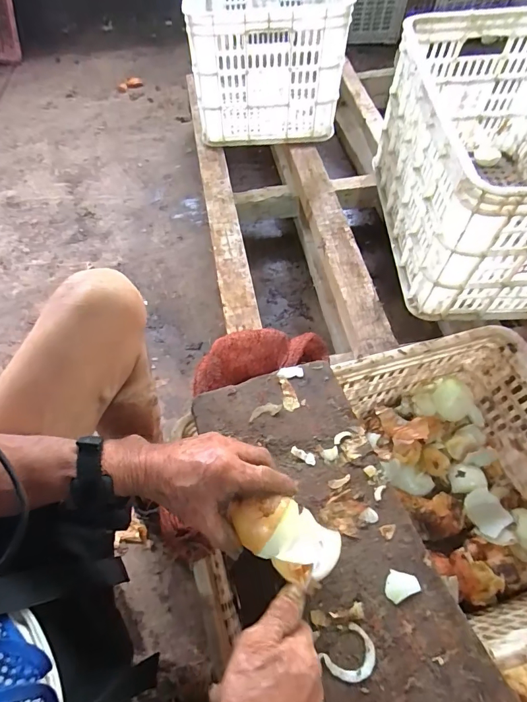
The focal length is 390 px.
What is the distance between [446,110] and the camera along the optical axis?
36.03 inches

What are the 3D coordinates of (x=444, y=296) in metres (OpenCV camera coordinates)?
(0.310, -0.092, 0.709)

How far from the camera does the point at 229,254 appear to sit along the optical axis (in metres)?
0.841

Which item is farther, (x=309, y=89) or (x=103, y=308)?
(x=309, y=89)

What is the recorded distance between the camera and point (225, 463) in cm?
36.7

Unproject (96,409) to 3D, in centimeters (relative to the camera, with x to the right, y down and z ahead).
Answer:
(-19.2, 6.8, 43.8)

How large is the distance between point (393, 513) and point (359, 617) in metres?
0.110

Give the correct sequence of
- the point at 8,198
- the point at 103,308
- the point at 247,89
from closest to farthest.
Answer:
the point at 103,308 < the point at 247,89 < the point at 8,198

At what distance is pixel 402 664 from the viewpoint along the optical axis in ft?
1.250

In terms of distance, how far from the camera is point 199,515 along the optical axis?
365mm

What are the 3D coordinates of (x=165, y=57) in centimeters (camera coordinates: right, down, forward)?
(-41.2, -120.8, 161.9)

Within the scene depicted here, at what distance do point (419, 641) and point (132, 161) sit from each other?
136.5cm

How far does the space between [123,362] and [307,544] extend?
28.1cm

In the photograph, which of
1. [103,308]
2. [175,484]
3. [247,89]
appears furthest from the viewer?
[247,89]

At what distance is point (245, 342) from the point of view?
706 mm

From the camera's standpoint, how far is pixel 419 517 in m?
0.632

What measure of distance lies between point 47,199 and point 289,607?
4.060 feet

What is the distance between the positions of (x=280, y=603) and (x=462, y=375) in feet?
1.653

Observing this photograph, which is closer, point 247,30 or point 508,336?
point 508,336

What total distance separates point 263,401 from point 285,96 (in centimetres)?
81.9

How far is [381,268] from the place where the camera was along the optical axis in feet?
3.334

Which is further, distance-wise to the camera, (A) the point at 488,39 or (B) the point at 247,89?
(B) the point at 247,89

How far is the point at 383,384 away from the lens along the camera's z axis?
0.646 meters
